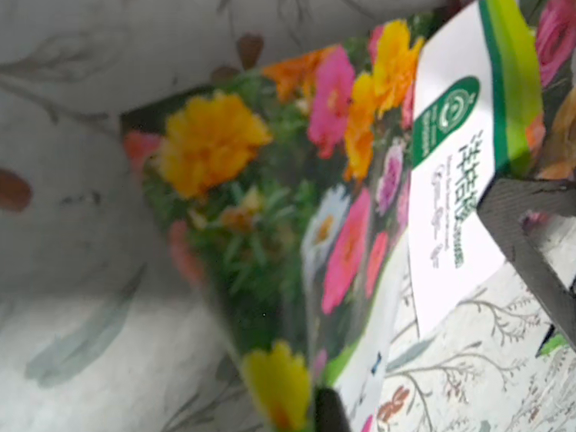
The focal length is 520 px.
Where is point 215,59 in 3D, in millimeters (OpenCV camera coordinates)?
(-12, -25, 85)

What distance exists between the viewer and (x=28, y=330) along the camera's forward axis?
9.2 cm

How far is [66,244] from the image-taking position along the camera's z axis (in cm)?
8.7

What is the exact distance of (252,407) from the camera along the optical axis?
0.471 feet

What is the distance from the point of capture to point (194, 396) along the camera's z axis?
0.127 m

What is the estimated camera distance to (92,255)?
91mm

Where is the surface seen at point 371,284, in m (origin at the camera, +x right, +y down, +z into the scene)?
(0.020, 0.014, 0.126)

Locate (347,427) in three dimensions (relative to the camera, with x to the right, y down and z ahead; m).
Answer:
(0.010, 0.031, 0.090)

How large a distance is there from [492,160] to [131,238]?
0.367ft

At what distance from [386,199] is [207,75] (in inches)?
2.11

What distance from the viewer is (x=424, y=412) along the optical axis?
22.2 cm

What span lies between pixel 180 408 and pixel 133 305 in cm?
3.4

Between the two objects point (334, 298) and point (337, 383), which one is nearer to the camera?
point (334, 298)

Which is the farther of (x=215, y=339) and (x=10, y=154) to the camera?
(x=215, y=339)

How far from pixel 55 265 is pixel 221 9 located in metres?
0.048

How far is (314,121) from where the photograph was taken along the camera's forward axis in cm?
8.9

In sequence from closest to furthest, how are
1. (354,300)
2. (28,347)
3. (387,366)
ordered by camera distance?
(28,347)
(354,300)
(387,366)

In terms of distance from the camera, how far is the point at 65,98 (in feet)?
0.244

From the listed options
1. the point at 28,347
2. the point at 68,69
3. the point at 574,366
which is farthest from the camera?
the point at 574,366

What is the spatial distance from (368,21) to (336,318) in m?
0.057

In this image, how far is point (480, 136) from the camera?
146 mm

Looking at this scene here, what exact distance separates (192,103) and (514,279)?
182mm

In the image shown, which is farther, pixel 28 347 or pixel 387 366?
pixel 387 366
